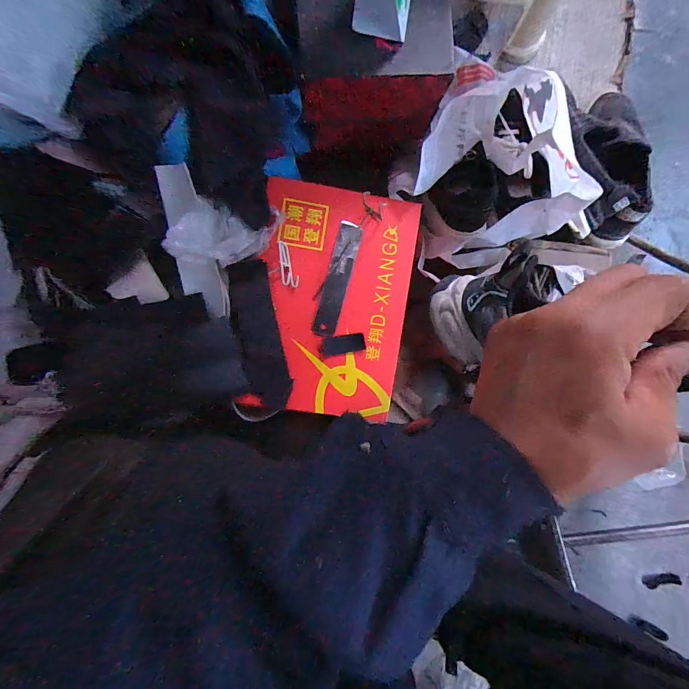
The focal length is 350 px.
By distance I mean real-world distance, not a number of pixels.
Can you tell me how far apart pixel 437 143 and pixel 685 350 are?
0.39 m

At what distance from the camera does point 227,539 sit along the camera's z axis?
439 mm

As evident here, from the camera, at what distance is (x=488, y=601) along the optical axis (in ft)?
1.36

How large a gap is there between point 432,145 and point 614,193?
284 mm

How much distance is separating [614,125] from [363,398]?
1.825 feet

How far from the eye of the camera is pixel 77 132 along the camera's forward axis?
1.204 feet

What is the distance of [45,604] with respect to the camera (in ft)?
0.90

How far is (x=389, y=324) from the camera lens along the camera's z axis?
19.31 inches

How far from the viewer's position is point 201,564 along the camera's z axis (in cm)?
40.4

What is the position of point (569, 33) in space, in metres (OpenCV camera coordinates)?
(0.384, -0.530, 0.592)

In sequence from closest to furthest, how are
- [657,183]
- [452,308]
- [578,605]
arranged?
[452,308] < [578,605] < [657,183]

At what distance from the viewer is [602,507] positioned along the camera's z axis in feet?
2.04

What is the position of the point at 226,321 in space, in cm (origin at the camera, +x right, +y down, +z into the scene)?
(-15.3, -3.0, 45.2)

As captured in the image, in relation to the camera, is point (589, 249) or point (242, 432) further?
point (589, 249)

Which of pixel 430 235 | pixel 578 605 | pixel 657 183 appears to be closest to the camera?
pixel 578 605

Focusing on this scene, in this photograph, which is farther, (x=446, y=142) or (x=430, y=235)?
(x=430, y=235)

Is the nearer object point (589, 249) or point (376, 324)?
point (376, 324)

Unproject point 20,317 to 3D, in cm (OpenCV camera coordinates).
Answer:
(-18.4, -1.5, 19.8)

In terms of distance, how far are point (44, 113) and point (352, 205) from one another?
1.091 feet

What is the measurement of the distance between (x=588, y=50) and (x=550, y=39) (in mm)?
75

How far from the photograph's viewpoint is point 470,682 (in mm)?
377

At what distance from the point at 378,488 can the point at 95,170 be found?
0.53m

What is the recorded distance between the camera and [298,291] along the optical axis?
472 millimetres
